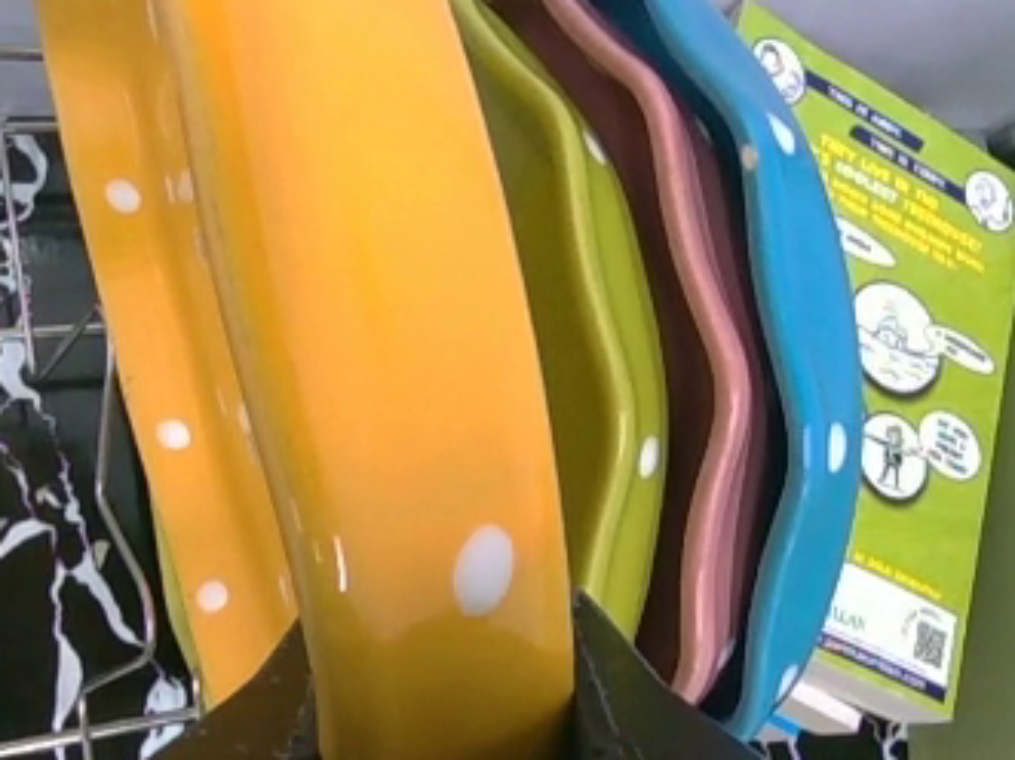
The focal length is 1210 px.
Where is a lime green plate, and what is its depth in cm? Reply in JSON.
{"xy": [593, 326], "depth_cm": 18.7}
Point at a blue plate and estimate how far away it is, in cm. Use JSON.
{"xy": [820, 326], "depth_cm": 19.2}
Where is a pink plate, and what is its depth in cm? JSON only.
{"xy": [700, 295], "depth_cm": 19.1}
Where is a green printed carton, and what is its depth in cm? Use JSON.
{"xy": [900, 415], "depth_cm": 37.2}
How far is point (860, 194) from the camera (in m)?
0.39
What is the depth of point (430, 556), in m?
0.10
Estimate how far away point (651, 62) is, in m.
0.21
